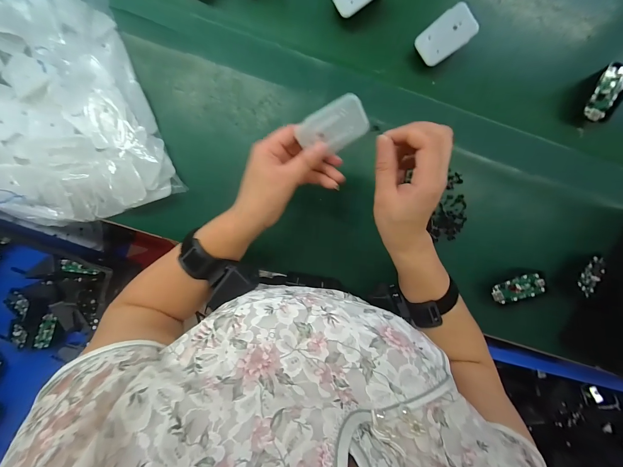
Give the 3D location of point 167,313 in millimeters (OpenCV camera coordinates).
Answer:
(-166, 93, 311)

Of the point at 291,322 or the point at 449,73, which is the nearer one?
the point at 291,322

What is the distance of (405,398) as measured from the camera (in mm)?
202

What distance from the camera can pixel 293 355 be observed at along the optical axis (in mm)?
204

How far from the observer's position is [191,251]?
0.29 metres

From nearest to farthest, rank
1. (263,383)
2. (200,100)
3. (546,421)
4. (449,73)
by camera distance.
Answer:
1. (263,383)
2. (200,100)
3. (449,73)
4. (546,421)

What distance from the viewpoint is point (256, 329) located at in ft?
0.70

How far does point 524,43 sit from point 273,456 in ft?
1.85

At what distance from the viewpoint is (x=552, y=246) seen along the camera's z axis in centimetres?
41.9

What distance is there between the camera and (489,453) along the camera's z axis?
190 millimetres

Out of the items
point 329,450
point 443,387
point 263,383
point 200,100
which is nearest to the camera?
point 329,450

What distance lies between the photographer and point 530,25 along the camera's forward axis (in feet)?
1.22

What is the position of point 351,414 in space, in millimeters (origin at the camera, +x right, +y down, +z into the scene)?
(26, 117, 174)

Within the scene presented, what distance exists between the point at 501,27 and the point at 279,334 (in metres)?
0.50

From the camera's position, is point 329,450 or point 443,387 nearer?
point 329,450

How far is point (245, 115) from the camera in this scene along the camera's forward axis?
14.56 inches

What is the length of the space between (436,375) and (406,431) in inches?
1.86

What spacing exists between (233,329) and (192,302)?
0.14 meters

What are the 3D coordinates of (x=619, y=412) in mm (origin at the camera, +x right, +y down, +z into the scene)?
(606, 353, 529)

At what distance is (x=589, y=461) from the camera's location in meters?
0.54

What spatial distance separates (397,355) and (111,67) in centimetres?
45.1

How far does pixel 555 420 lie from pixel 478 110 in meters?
0.62

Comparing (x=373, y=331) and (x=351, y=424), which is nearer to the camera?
(x=351, y=424)
